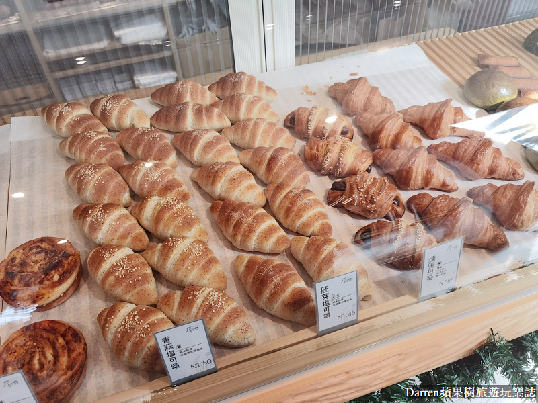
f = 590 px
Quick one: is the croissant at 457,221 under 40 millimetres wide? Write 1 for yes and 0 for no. 0
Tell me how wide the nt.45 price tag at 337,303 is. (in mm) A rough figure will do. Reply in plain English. A gripper closing on the nt.45 price tag at 337,303 needs an opening of about 55 millimetres.
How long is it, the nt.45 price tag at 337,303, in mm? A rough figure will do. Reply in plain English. From one end to the other, the nt.45 price tag at 337,303 is roughly 80 millimetres.
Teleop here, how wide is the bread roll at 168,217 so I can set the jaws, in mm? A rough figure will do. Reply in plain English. The width across the bread roll at 168,217 works out to 69 millimetres.
